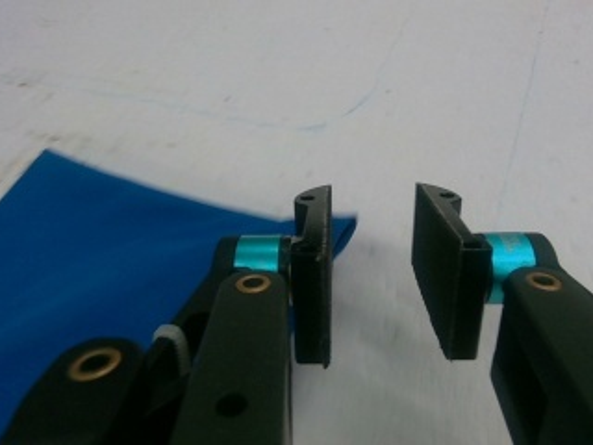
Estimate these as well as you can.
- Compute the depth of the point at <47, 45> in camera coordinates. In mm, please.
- 307 mm
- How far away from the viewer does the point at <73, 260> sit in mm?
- 175 mm
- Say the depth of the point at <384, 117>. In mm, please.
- 189 mm
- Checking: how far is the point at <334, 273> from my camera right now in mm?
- 151 mm
